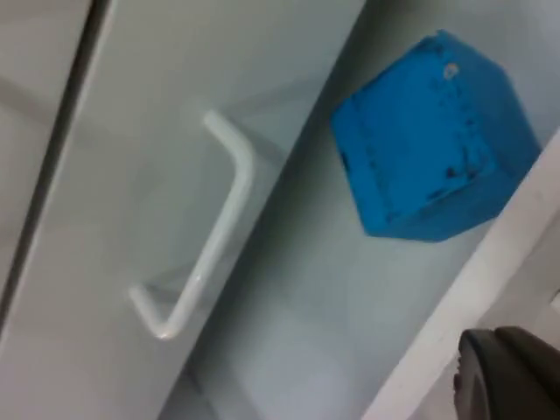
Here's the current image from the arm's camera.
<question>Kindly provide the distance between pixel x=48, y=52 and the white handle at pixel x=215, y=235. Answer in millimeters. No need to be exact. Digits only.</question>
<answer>67</answer>
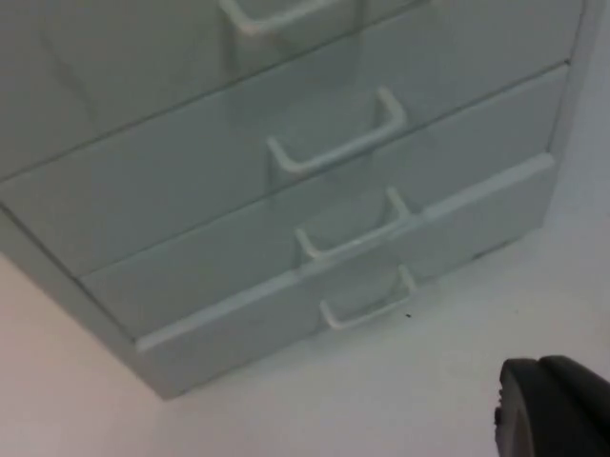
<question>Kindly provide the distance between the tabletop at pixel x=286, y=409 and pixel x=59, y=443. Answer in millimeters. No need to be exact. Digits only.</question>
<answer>175</answer>
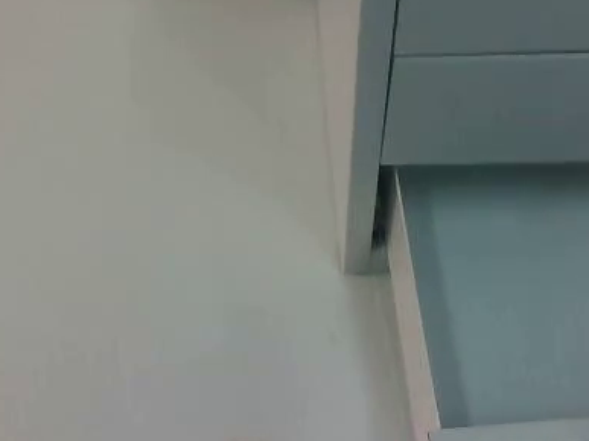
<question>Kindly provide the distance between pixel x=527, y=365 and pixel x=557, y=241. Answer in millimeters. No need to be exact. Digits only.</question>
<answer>86</answer>
